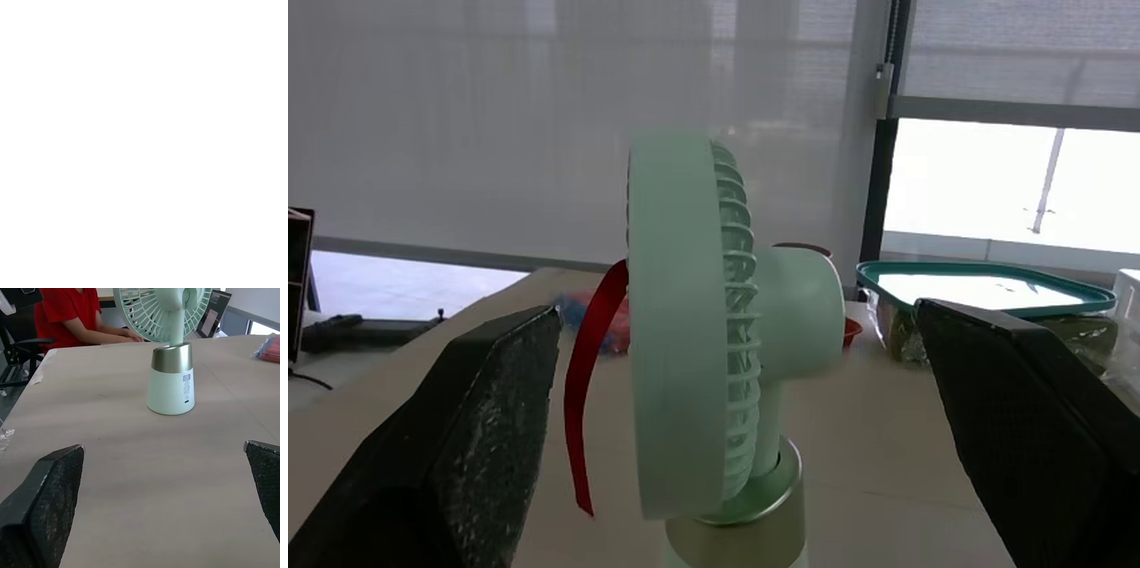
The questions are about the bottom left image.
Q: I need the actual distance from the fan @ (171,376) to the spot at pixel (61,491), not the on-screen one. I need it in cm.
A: 29.1
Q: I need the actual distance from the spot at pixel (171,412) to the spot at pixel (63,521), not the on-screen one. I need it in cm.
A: 29.6
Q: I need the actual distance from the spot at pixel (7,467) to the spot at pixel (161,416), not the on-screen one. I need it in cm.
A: 21.9
